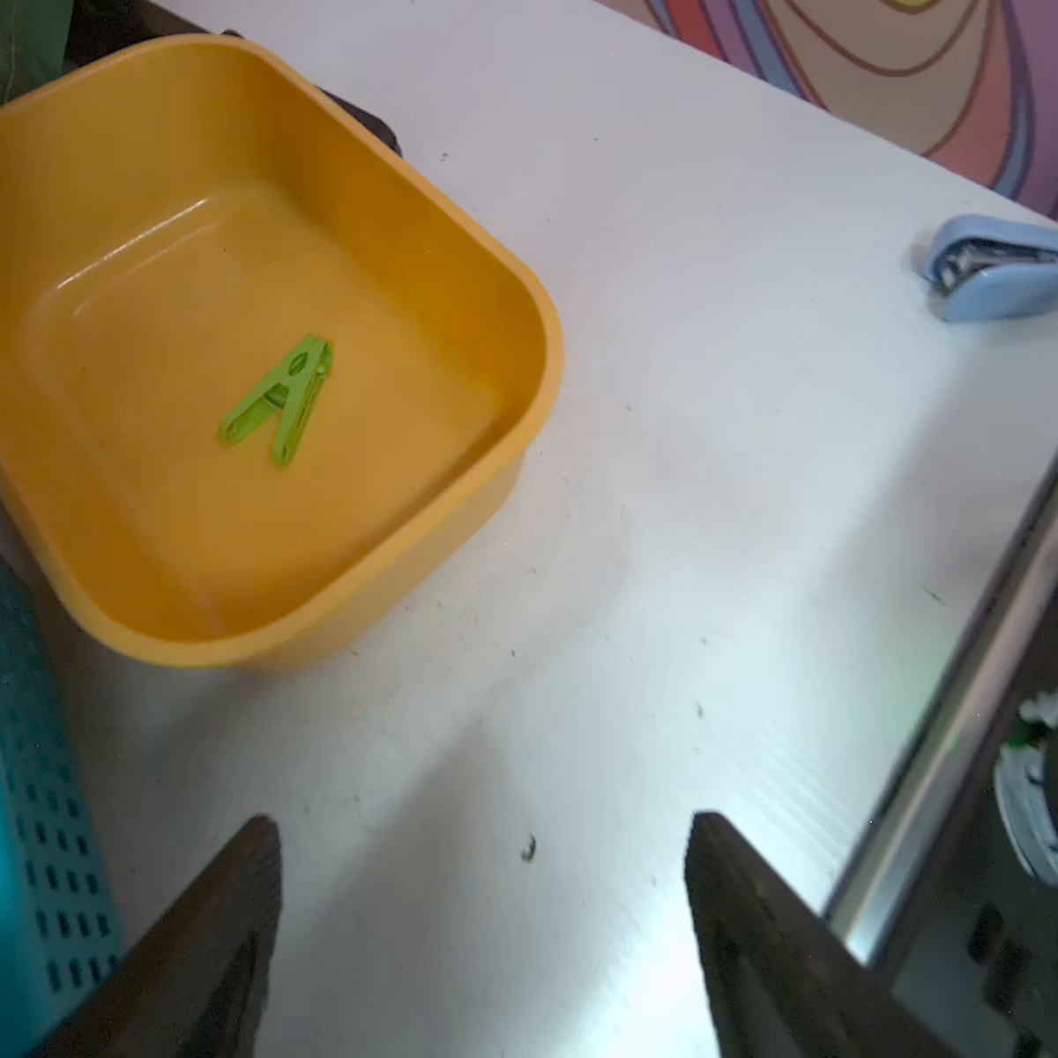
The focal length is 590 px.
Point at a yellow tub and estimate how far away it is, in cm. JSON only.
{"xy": [540, 311], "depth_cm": 18.9}
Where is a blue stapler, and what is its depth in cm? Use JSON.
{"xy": [1008, 264], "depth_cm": 25.2}
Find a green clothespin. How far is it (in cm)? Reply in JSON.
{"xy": [279, 405], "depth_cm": 24.5}
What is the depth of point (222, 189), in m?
0.294
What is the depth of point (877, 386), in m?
0.257
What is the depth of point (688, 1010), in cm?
16.8
